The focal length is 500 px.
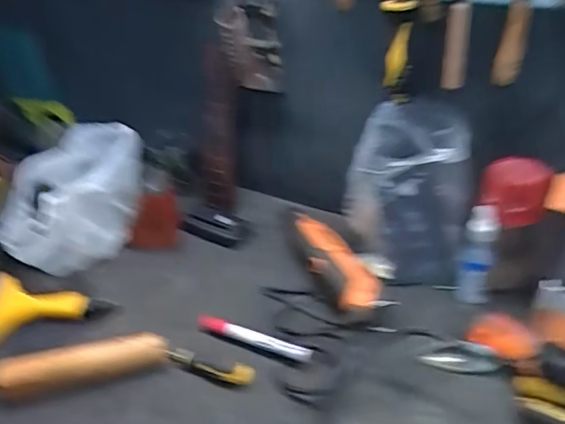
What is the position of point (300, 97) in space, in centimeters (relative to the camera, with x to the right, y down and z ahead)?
(2.5, -15.8, 69.4)

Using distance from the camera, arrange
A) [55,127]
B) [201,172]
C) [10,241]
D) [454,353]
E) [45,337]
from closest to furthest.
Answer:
[454,353] → [45,337] → [10,241] → [201,172] → [55,127]

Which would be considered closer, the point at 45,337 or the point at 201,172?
the point at 45,337

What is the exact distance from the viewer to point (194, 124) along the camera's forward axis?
33.81 inches

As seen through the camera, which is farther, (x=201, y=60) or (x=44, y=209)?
(x=201, y=60)

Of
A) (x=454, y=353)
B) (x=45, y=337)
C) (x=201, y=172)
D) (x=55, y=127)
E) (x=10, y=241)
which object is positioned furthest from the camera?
(x=55, y=127)

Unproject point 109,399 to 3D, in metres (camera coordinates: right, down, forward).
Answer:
(-0.180, 0.195, 0.542)

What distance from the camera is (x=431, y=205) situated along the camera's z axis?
627mm

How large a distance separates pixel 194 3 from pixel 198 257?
339 mm

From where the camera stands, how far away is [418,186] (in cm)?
61.2

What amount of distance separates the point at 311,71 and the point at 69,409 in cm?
48.2

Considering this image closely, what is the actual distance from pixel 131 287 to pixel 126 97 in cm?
37.8

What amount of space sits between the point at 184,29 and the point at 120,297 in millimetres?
372

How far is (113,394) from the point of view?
0.546 meters

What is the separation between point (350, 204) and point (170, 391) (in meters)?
0.310

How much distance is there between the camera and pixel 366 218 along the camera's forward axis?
65.8 cm

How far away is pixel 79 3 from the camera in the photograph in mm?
824

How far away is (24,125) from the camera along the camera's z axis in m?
1.006

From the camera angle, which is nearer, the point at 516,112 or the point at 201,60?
the point at 516,112

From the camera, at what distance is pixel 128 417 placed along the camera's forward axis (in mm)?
528

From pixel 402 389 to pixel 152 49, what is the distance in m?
0.609

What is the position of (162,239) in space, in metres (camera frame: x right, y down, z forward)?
(-0.177, 0.040, 0.761)

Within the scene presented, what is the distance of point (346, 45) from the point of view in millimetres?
619
